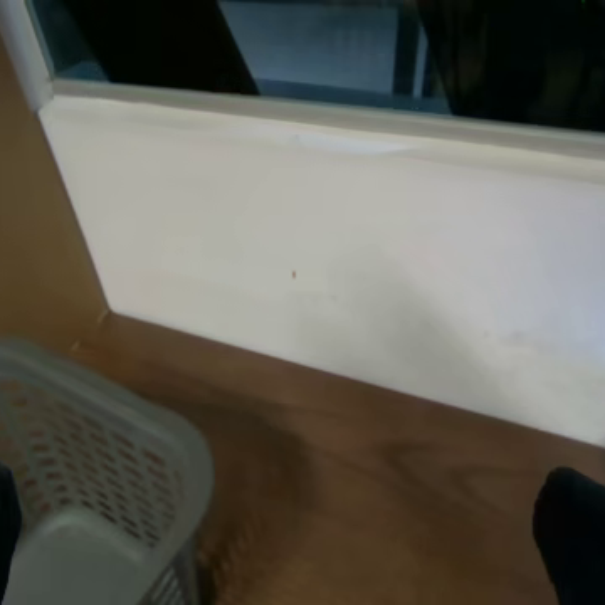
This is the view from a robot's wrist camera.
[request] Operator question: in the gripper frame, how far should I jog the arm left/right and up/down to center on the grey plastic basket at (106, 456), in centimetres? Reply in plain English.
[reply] In the tool frame, pointing the fingers straight at the grey plastic basket at (106, 456) calls for a shift of 15.4 cm left and 27.6 cm down.
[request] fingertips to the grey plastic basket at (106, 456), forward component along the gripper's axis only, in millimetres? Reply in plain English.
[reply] Projected onto the approach axis, the distance from the fingertips to the grey plastic basket at (106, 456) comes to 319 mm.
